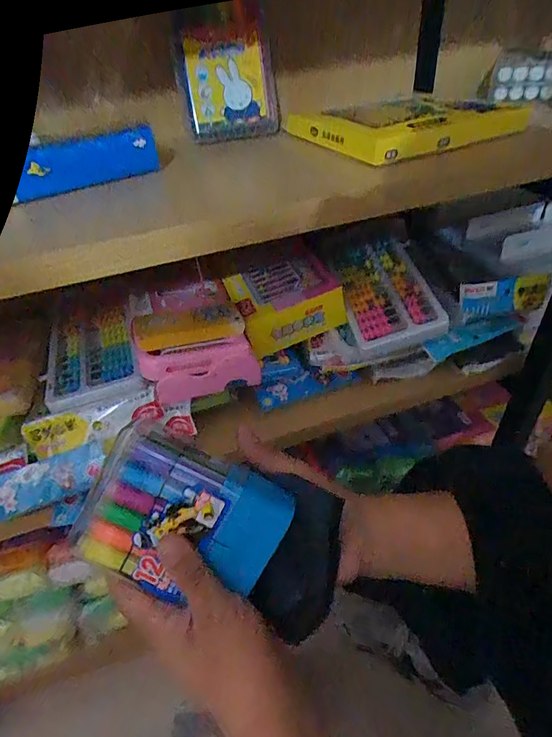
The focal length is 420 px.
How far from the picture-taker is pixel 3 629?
20.43 inches

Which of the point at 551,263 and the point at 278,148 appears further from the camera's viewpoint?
the point at 551,263

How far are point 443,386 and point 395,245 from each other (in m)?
0.19

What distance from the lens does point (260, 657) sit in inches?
9.10

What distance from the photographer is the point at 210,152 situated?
48.1cm

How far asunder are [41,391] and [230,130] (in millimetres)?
341

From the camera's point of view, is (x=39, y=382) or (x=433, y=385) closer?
(x=39, y=382)

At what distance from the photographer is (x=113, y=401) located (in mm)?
418

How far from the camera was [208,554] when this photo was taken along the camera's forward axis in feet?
0.82

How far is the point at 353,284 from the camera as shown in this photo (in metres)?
0.52

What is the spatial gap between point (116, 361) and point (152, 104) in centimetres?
28.6

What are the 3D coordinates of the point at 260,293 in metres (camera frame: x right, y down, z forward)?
(-0.018, -0.086, 0.481)

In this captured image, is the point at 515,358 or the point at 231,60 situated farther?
the point at 515,358

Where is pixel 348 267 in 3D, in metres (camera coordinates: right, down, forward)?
(0.091, -0.127, 0.529)

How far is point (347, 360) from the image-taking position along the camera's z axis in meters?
0.47

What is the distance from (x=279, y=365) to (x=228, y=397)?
0.07 metres

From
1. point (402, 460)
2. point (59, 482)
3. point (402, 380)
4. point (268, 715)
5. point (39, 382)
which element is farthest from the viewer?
point (402, 460)

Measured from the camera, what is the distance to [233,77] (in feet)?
1.43

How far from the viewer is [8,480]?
0.39 m

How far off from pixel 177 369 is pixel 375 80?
1.437 ft

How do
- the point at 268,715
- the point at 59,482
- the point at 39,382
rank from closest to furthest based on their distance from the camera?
the point at 268,715 → the point at 59,482 → the point at 39,382

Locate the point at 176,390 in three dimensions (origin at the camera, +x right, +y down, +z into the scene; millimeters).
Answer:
(-100, 22, 420)

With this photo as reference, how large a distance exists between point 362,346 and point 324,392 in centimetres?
7.8
